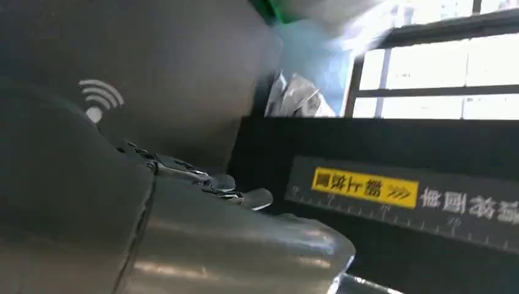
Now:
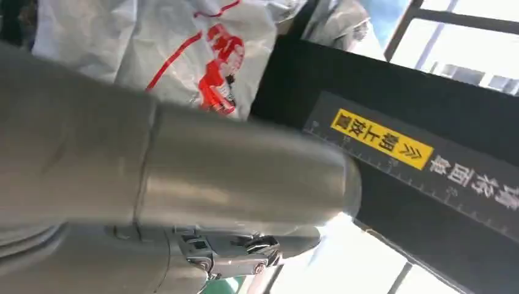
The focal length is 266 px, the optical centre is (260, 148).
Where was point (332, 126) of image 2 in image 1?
[313, 187]
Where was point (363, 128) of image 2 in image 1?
[344, 181]
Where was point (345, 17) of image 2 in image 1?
[298, 92]
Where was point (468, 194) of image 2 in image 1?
[472, 221]
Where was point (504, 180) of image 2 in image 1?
[498, 196]
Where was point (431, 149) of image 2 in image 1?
[417, 183]
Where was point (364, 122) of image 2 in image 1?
[343, 175]
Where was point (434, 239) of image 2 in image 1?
[461, 282]
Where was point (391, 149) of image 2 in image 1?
[378, 194]
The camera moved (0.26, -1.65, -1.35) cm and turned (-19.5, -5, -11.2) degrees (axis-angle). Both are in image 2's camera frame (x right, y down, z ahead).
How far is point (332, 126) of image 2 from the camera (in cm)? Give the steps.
Match in image 1: (313, 187)
Lens distortion: small
With the camera's turn undone = (313, 187) rotated by (19.5, 5, 11.2) degrees = (338, 108)
Parallax in y = 108 − 126 = -18 px
Pixels from centre = 108 − 148 = -40 px
Depth = (focal length × move down − pixels from centre × move ahead) ÷ parallax = (266 × (-1.65) − (-40) × (-1.35)) ÷ (-18) = (-438.9 − 54) ÷ (-18) = -492.9 ÷ (-18) = 27.4 cm
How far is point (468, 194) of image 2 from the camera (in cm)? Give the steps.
Match in image 1: (472, 221)
Lens distortion: small
With the camera's turn undone = (472, 221) rotated by (19.5, 5, 11.2) degrees = (488, 173)
Parallax in y = 173 − 194 = -21 px
Pixels from centre = 173 − 148 = 25 px
Depth = (focal length × move down − pixels from centre × move ahead) ÷ parallax = (266 × (-1.65) − 25 × (-1.35)) ÷ (-21) = (-438.9 − (-33.75)) ÷ (-21) = -405.15 ÷ (-21) = 19.3 cm
